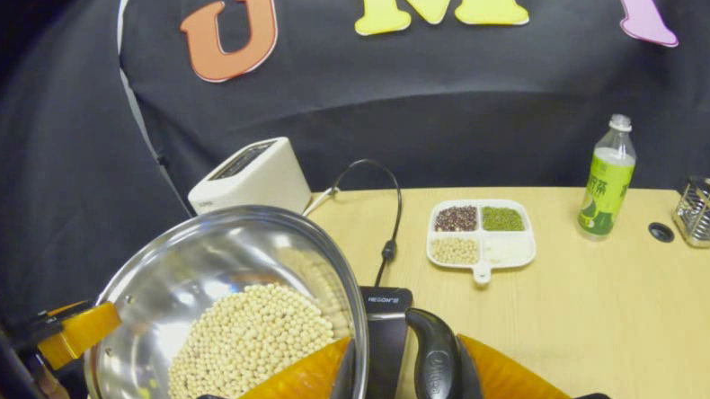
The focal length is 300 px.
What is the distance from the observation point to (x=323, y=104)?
2.057ft

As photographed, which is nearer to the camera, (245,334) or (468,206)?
(245,334)

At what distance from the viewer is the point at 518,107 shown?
1.657ft

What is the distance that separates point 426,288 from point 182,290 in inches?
11.58

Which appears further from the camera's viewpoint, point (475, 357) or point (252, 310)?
point (252, 310)

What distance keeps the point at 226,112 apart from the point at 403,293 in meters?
0.671

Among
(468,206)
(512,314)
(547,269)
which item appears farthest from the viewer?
(468,206)

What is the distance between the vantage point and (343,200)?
59.4 cm

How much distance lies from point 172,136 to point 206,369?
82.3cm

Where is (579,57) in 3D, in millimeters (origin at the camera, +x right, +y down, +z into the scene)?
(436, -358, 391)

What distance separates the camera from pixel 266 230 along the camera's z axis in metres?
0.237

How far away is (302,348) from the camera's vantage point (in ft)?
0.582

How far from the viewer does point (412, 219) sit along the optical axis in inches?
19.11

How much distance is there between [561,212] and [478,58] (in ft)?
1.233

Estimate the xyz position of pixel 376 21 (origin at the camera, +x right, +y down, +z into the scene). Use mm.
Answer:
(24, -427, 496)

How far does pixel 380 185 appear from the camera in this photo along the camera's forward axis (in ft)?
2.296

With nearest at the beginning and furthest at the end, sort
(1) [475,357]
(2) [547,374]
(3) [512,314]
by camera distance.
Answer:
(1) [475,357], (2) [547,374], (3) [512,314]

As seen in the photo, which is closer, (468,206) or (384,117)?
(468,206)

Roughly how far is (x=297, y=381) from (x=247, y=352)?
0.121 metres

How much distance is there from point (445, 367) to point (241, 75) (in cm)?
74.8

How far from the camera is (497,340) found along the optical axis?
0.255 meters

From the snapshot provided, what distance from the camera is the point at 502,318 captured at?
27.7cm

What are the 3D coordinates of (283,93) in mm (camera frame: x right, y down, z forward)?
(-176, -287, 630)
